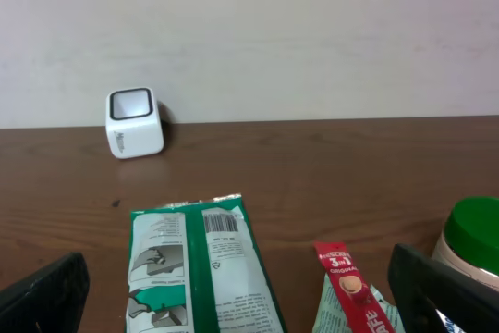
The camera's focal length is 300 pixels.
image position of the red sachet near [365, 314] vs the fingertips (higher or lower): lower
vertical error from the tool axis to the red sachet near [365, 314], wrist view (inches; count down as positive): 4.7
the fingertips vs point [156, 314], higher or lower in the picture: higher
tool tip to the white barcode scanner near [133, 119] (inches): 17.3
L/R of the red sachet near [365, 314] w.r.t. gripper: right
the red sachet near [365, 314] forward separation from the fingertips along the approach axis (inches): 3.3
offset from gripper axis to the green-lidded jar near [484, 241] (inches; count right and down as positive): 6.9, 2.5
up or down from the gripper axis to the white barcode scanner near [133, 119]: down
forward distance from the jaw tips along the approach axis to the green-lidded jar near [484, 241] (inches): 3.8
